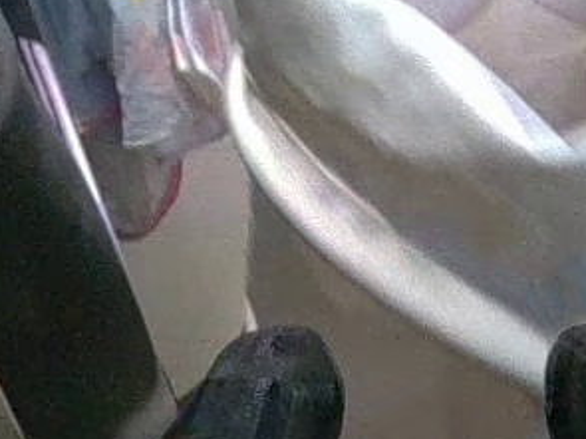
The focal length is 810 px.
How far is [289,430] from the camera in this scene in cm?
7.2

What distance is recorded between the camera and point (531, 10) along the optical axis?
1.419ft

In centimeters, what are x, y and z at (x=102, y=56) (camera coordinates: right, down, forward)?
(-13.9, -11.9, 62.4)

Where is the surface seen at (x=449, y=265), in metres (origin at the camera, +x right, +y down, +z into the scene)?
(0.039, 0.012, 0.198)

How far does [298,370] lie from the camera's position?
0.274ft

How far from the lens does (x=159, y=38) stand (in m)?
0.625

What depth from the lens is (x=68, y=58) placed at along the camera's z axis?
622 mm

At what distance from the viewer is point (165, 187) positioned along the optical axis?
2.290ft

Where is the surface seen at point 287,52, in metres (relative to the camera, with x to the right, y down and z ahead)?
(-0.001, -0.047, 0.238)

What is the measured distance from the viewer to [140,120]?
63.9 centimetres

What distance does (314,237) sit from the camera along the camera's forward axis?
0.224 metres

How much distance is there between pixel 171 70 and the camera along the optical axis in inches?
25.02
